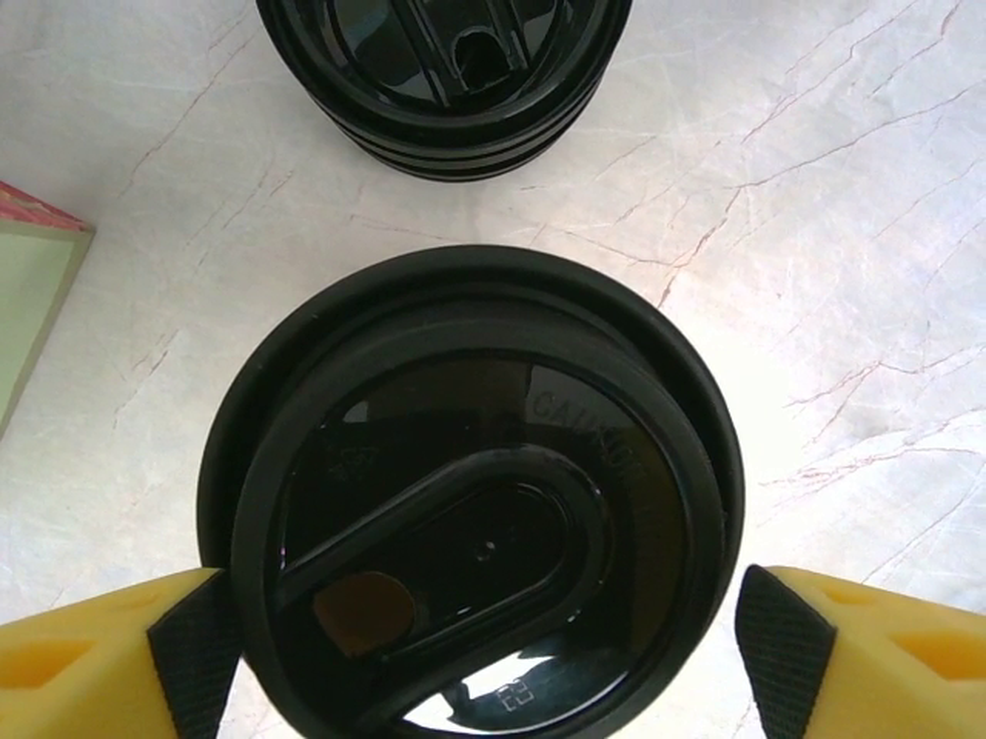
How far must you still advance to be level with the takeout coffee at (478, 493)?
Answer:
0.007 meters
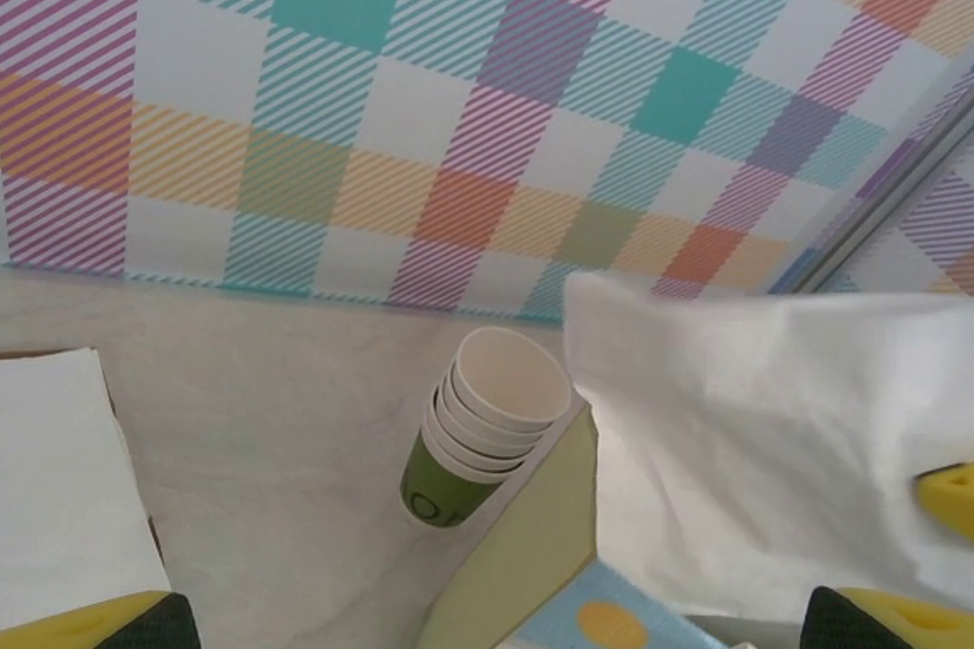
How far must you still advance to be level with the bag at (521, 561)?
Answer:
0.177 meters
